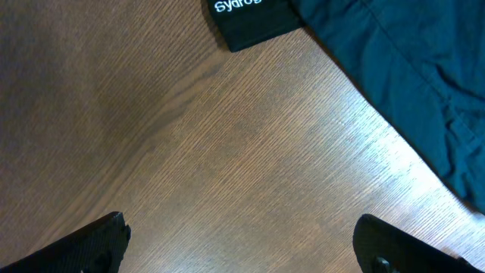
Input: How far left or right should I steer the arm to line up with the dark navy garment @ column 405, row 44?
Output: Looks like 143 mm to the right.
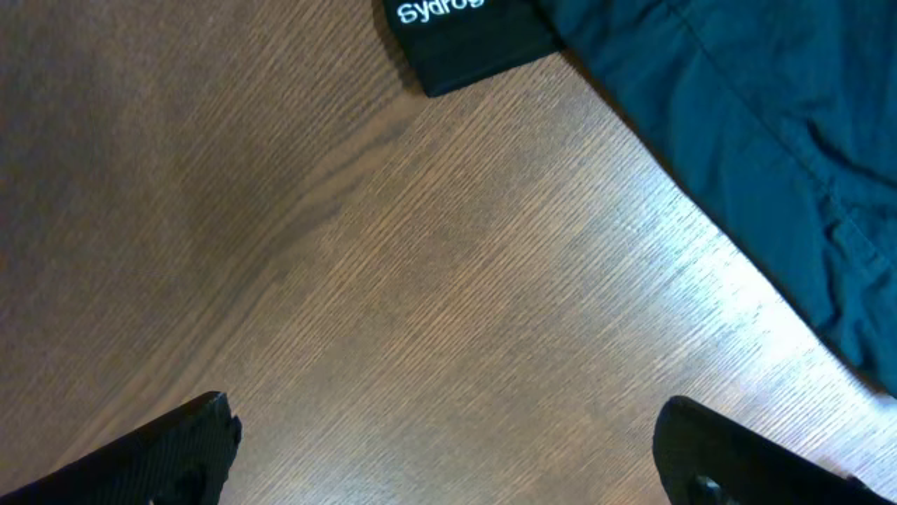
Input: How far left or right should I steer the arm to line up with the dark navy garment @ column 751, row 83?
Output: Looks like 144 mm to the right.
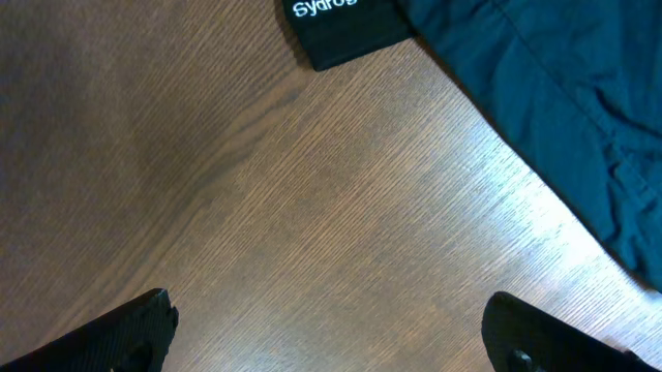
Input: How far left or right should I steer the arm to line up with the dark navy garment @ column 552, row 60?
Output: Looks like 143 mm to the right.
